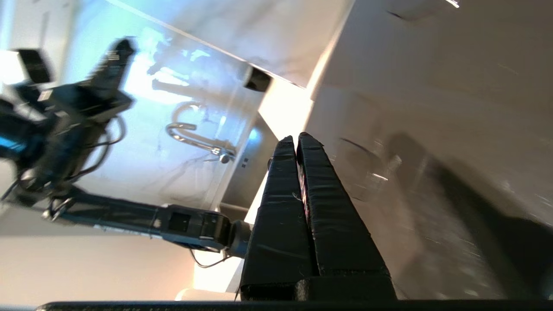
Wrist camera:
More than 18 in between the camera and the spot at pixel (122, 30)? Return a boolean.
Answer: true
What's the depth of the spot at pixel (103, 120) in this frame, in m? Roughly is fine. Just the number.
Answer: 0.45
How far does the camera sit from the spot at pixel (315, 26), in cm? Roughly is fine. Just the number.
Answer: 66
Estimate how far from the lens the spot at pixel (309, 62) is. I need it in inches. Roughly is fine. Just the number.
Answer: 27
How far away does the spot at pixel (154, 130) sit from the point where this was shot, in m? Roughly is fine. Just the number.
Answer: 1.27
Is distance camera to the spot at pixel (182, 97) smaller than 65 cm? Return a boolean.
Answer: false
